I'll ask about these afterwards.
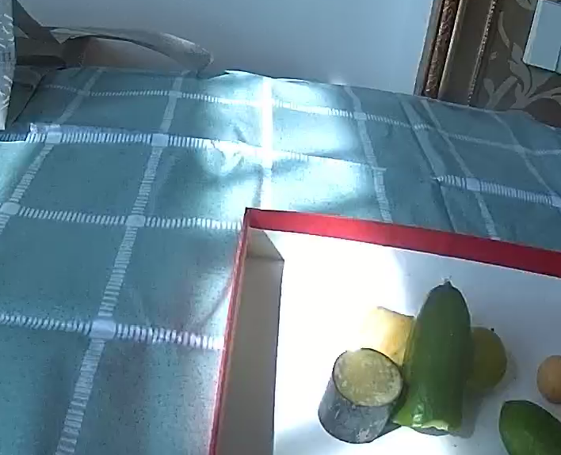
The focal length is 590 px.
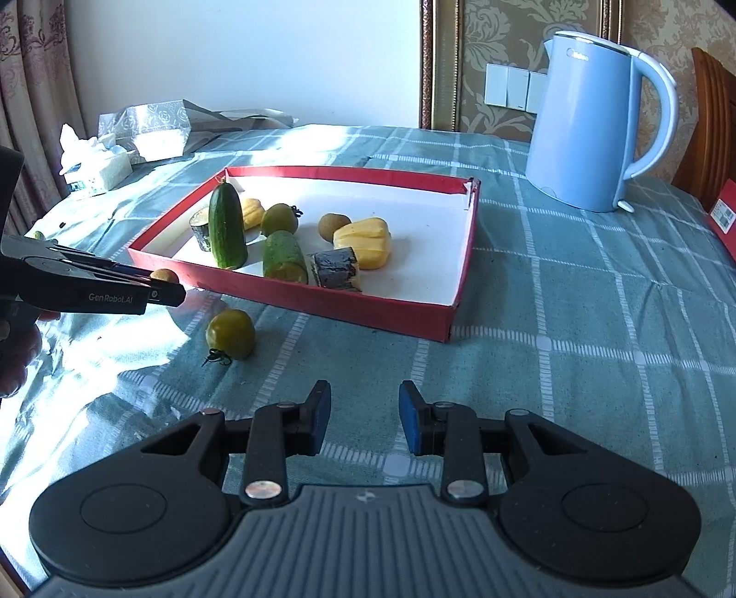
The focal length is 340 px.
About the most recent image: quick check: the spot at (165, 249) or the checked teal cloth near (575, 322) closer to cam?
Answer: checked teal cloth near (575, 322)
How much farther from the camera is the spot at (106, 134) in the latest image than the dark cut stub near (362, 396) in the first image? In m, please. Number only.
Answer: 0.278
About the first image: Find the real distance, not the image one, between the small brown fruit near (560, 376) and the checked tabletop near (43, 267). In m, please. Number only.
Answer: 0.311
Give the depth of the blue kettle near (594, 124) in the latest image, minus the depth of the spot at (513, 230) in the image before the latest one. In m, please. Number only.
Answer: -0.145
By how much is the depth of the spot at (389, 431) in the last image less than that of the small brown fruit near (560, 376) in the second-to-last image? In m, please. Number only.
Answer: 0.111
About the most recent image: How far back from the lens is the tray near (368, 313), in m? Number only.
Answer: 0.231
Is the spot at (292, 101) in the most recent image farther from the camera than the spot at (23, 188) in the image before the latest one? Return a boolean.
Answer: True
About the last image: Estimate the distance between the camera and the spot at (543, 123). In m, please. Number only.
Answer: 0.370
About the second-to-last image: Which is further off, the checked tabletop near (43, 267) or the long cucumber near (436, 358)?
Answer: checked tabletop
